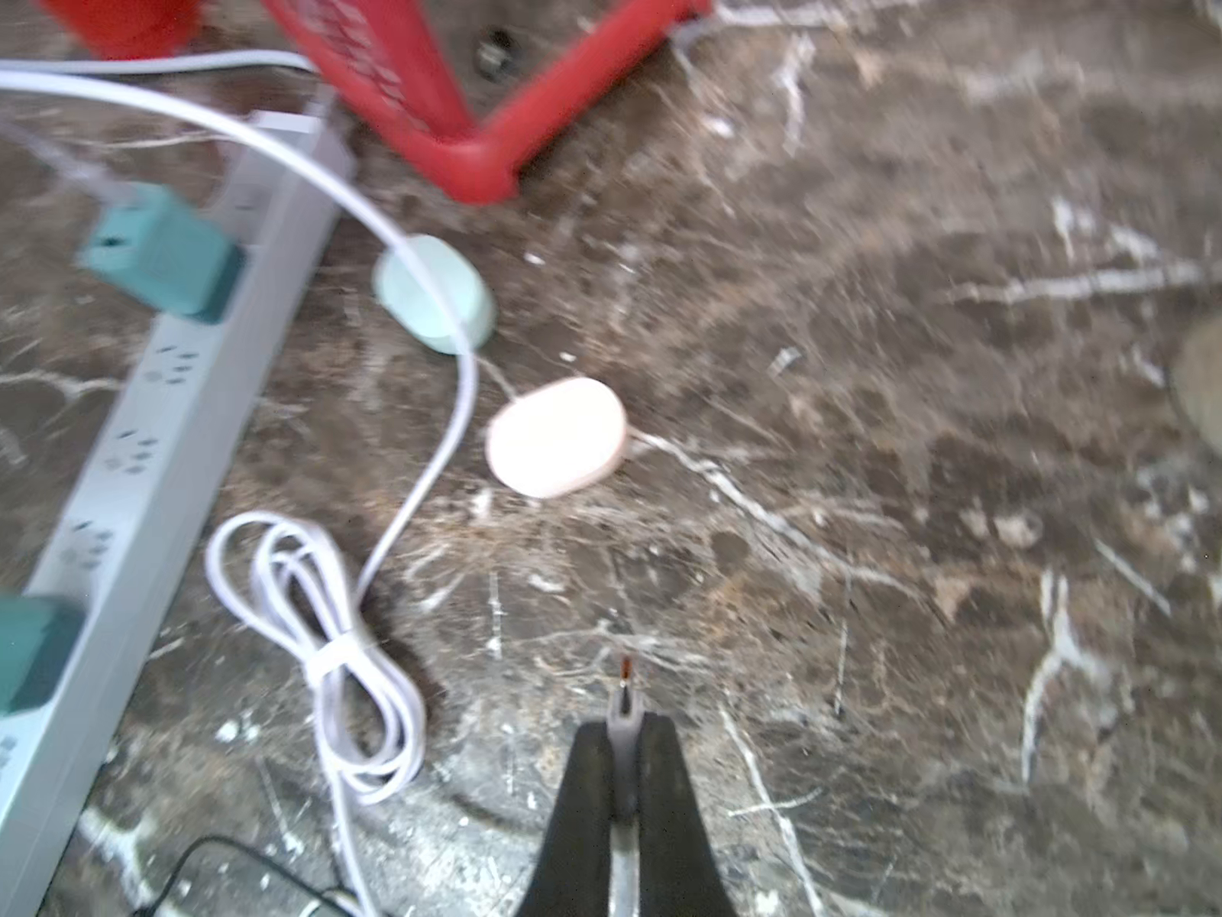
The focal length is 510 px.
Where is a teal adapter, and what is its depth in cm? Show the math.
Pixel: (155, 250)
Endpoints: (140, 301), (193, 210)
Apparent span = sqrt((193 - 140)**2 + (301 - 210)**2) = 105 px
Actual span ~ 4.4 cm
Depth = focal length * actual span / apparent span = 510 * 4.4 / 105 = 21.4 cm
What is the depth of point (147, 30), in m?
0.344
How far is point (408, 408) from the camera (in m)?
0.258
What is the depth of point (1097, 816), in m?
0.176
